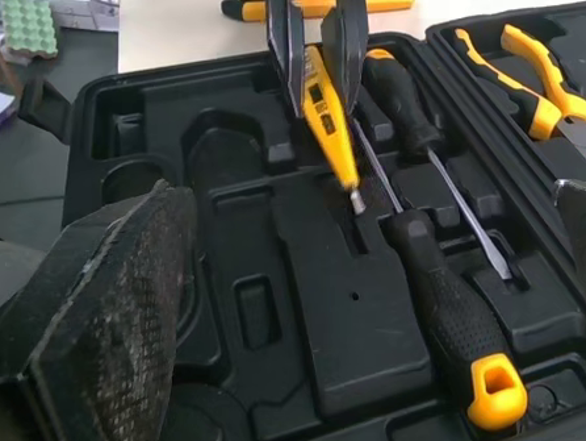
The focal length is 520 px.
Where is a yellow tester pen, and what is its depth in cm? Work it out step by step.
Location: (325, 115)
Edges: (315, 137), (346, 125)
Apparent size = sqrt((346 - 315)^2 + (137 - 125)^2) = 33 px
Physical size: about 1.6 cm
Distance = focal length * physical size / apparent size = 520 * 1.6 / 33 = 25.2 cm
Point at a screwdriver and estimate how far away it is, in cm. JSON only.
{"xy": [389, 84], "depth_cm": 27.6}
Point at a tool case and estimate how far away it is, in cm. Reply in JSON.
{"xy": [305, 361], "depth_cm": 17.8}
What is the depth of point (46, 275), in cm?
6.3
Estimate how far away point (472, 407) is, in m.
0.161
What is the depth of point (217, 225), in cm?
22.8
